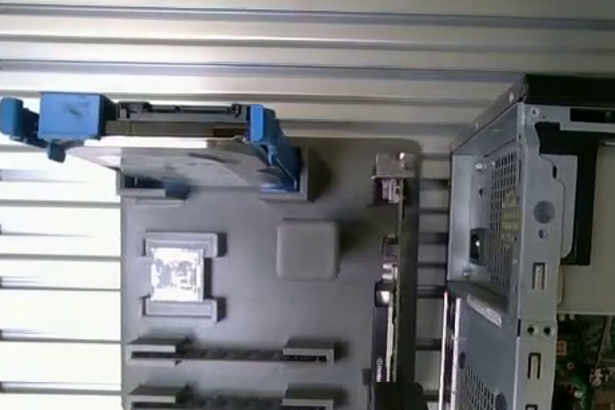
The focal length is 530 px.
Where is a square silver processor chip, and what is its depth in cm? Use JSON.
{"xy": [176, 266], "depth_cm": 36.8}
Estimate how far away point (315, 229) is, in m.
0.24
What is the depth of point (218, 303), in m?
0.37
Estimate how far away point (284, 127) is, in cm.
38.2
